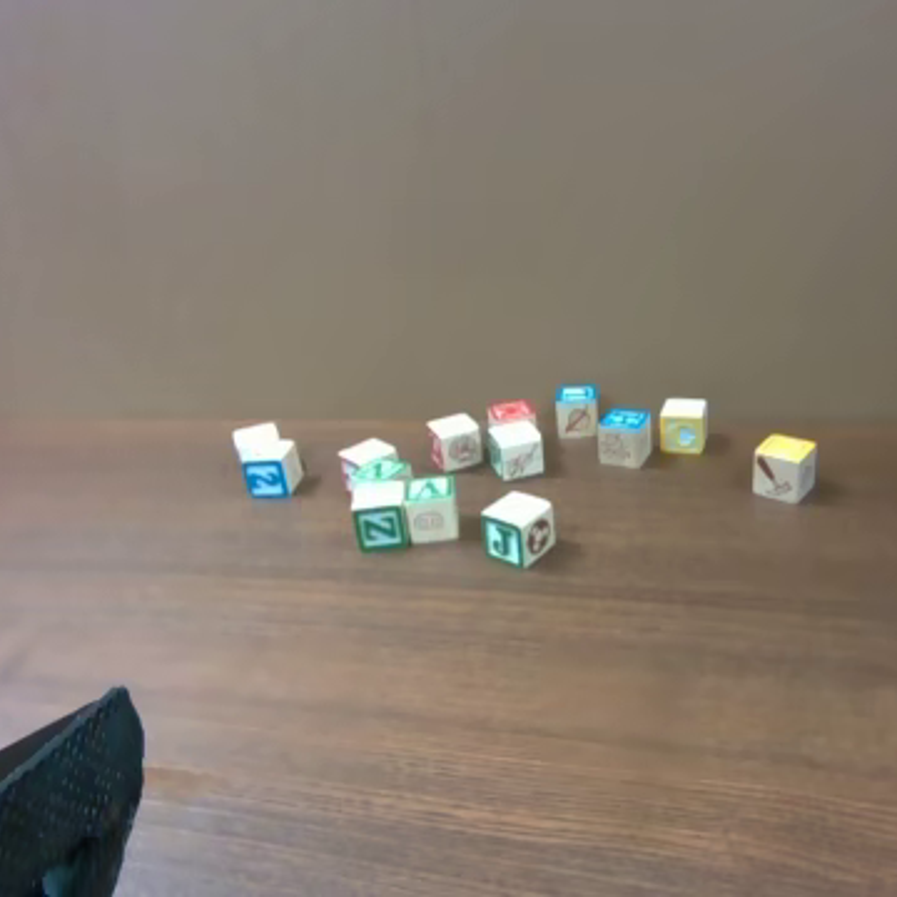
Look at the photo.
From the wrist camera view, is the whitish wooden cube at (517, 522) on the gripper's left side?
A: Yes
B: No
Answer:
A
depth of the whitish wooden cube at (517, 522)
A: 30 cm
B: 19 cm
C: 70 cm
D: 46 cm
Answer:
D
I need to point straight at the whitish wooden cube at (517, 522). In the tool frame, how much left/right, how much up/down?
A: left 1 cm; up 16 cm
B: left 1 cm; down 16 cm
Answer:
B
